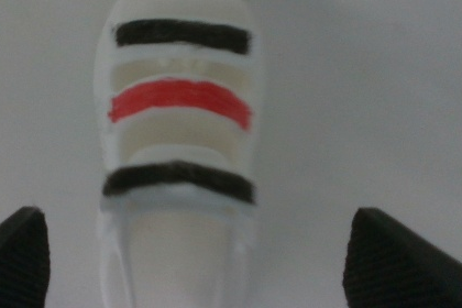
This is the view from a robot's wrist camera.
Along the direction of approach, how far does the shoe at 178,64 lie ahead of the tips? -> 0.060 metres or so.
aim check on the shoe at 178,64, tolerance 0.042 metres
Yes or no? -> yes
